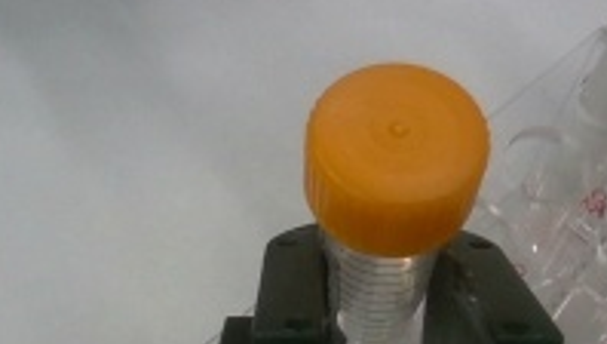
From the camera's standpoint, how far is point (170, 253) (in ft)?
0.662

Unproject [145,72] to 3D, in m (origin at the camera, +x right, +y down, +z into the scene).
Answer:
(-0.056, -0.035, 0.242)

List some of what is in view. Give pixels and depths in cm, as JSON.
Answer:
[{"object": "orange-capped tube", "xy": [397, 164], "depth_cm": 5.9}]

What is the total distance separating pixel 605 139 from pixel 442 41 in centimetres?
12.0

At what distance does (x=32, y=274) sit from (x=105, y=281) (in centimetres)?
2.3

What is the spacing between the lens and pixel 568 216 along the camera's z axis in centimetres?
12.8

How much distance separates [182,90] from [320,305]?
170 millimetres

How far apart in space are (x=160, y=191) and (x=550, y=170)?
12.5 cm

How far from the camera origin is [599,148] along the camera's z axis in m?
0.135

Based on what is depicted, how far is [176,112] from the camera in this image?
0.762 ft

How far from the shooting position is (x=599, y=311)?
4.71 inches

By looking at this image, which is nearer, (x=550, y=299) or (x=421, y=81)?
(x=421, y=81)

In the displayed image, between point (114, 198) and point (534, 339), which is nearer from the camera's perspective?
point (534, 339)

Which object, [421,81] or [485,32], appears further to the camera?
[485,32]

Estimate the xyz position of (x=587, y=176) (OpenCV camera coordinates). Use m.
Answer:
(0.056, 0.001, 0.132)

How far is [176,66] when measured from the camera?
24.3 cm

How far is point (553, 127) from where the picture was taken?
0.139 meters

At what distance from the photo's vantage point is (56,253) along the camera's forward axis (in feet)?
0.665
